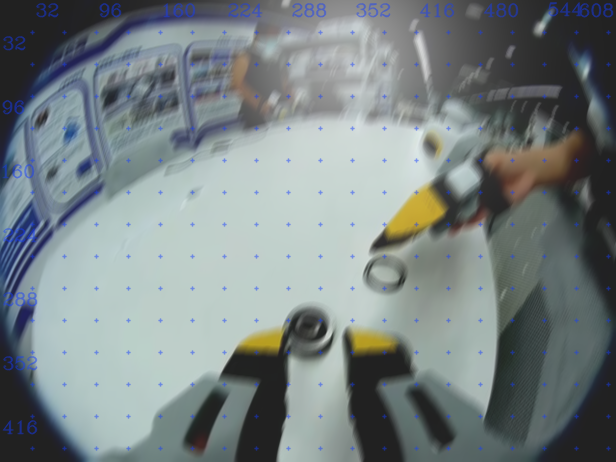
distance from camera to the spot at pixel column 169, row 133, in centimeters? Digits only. 149.0
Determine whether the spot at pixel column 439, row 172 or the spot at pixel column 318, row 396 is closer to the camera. spot at pixel column 318, row 396
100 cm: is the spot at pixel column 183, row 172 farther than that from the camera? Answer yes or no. no
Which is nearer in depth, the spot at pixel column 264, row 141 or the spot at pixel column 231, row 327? spot at pixel column 231, row 327
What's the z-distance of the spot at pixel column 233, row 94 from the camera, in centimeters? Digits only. 190.6
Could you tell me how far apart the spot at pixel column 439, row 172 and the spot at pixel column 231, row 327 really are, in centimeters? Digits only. 28.6
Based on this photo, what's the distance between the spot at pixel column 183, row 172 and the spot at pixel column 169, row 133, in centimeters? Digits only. 156.1
